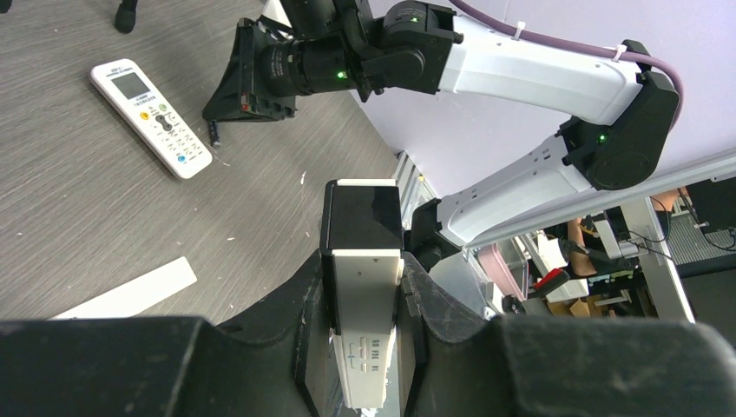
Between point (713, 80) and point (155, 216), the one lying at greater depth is point (713, 80).
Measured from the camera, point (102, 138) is 36 cm away.
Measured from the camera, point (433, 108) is 78 cm away.
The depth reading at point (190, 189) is 41 cm.
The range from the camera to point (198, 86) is 47 cm.
